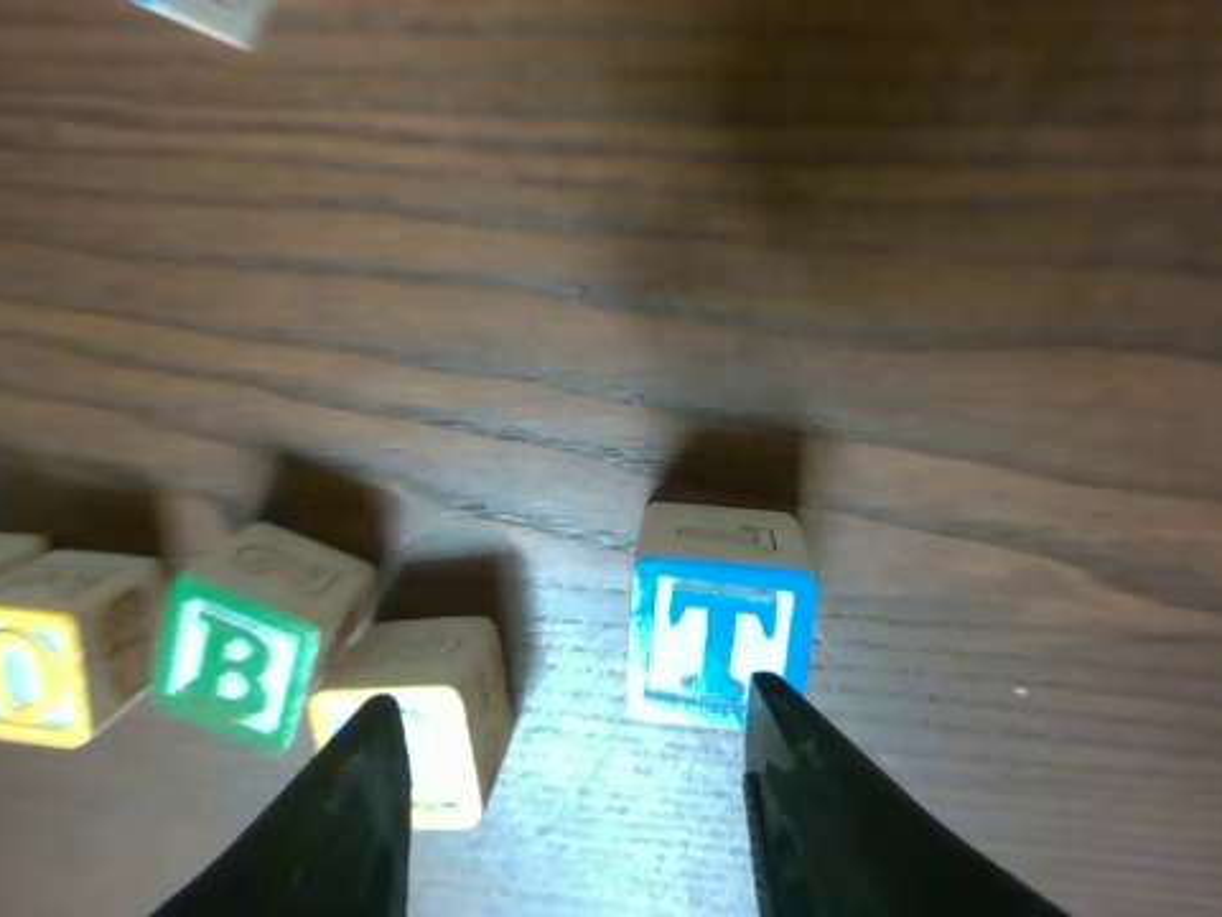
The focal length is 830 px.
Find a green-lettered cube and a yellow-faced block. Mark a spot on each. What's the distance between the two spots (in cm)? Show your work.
Green-lettered cube: pixel (266, 602), depth ≈ 15.4 cm
Yellow-faced block: pixel (49, 632), depth ≈ 16.1 cm
Offset in the image plane ≈ 4.6 cm
Depth offset = 16.1 - 15.4 = 0.7 cm
Total distance = √(offset in the image plane² + depth offset²) = √(4.6² + 0.7²) = 4.7 cm
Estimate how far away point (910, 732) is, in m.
0.169
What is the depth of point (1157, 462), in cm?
14.8
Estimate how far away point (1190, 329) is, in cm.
14.2
